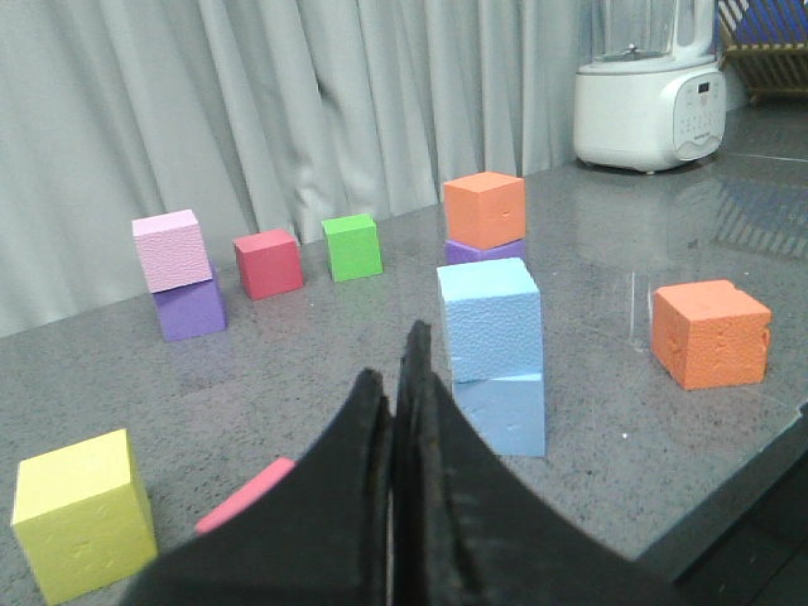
### Please work out how wide the red foam cube at <268, 255> is.
6.8 centimetres

### Could you tell me how far apart the red foam cube at <268, 255> and the orange cube at <711, 333> really are?
46.1 centimetres

### Quick one: depth of the smoother blue block at <503, 409>?
41.2 centimetres

### Checking: how far is the orange cube at <711, 333> from my camera right now?
45.1 centimetres

